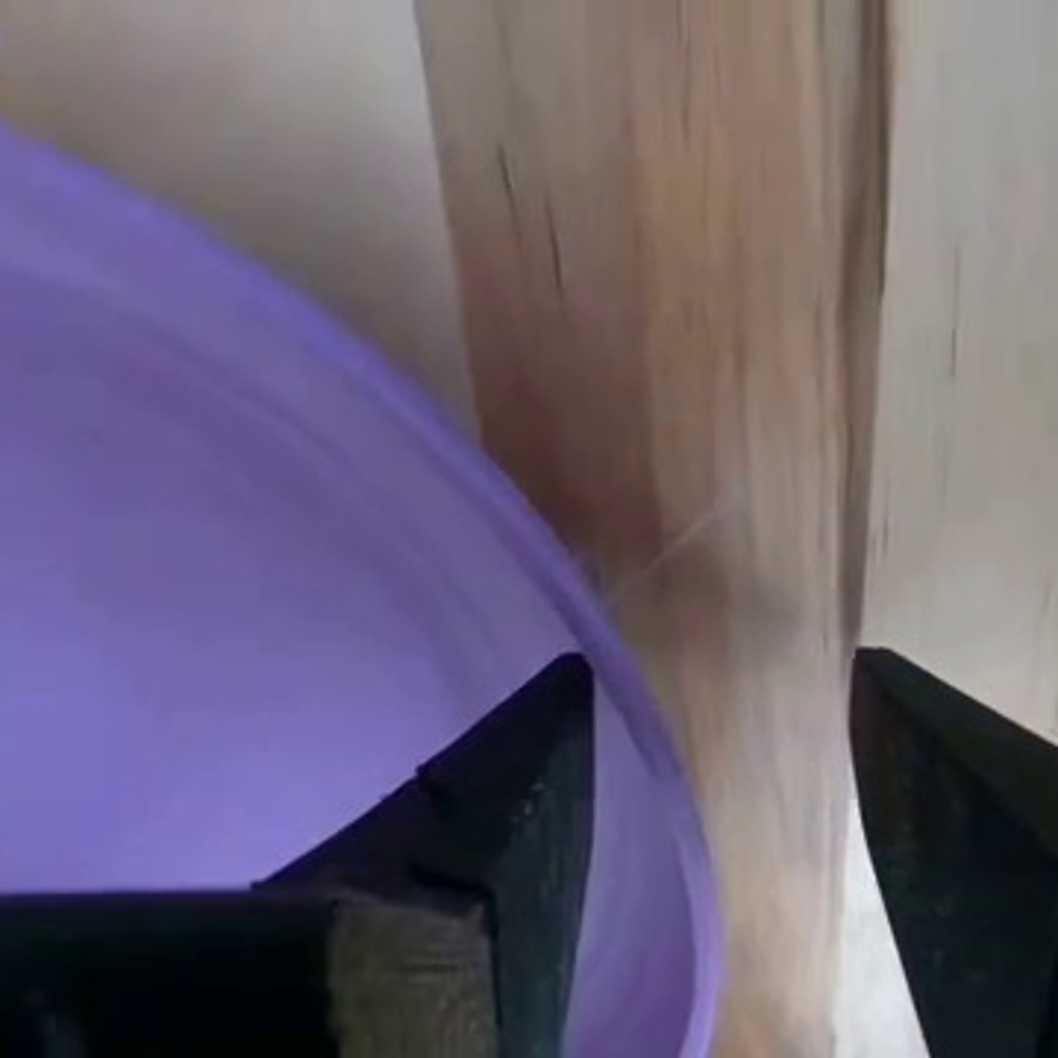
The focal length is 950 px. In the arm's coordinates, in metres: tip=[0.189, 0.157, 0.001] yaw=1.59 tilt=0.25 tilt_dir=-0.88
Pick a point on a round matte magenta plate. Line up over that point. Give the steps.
Round matte magenta plate: at (121, 583)
Spot straight below the gripper: (742, 626)
Offset right in the picture ≈ -0.082 m
Offset up in the picture ≈ 0.001 m
Picture right, in the arm's axes = (cos(yaw), sin(yaw)) = (cos(1.59), sin(1.59)) = (-0.019, 1.000)
Picture up, in the arm's axes = (-sin(yaw), cos(yaw)) = (-1.000, -0.019)
Move = offset right × picture right + offset up × picture up = -0.082 × (-0.019, 1.000) + 0.001 × (-1.000, -0.019) = (0.001, -0.082) m
Target = tip + move = (0.189, 0.157) + (0.001, -0.082) = (0.190, 0.075) m
Distance to move = √(0.001² + (-0.082)²) = 0.082 m
Already lined up (within 0.02 m)? 0.082 ≥ 0.02, so no
